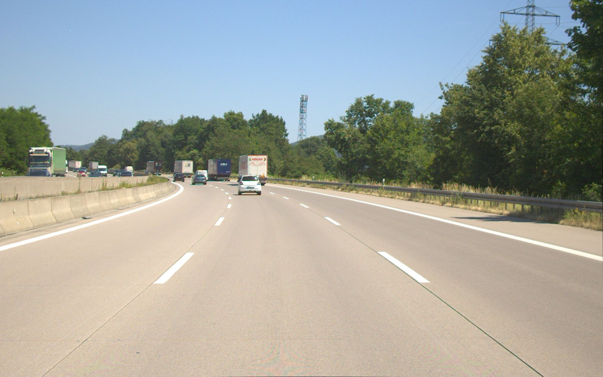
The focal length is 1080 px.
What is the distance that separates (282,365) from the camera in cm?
869

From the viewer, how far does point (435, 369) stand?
847 centimetres

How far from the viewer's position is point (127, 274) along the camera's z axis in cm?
1650

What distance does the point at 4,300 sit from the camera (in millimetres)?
13226

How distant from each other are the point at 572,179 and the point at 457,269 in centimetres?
3223

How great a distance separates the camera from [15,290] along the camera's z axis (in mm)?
14362

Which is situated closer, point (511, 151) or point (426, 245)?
point (426, 245)

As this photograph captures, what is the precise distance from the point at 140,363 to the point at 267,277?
7.25 m

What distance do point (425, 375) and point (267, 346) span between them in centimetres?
191

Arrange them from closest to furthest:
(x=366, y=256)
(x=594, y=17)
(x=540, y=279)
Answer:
(x=540, y=279)
(x=366, y=256)
(x=594, y=17)

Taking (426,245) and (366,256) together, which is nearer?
(366,256)

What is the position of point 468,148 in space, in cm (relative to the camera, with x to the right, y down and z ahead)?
(1049, -220, 6672)

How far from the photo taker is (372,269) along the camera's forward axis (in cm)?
1748

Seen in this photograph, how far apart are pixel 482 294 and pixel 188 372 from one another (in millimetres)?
6301

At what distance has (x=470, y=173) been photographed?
7423cm

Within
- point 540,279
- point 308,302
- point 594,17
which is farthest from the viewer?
point 594,17

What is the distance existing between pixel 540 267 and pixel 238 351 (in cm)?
974

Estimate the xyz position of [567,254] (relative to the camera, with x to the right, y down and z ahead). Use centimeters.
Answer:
(509, 132, 2047)

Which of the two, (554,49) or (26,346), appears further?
(554,49)

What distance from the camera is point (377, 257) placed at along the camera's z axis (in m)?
19.9

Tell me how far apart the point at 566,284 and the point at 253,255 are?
23.1 feet

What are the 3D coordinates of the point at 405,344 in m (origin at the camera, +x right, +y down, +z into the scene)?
(0.97, 1.44, 9.79)

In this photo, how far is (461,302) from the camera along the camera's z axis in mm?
12933
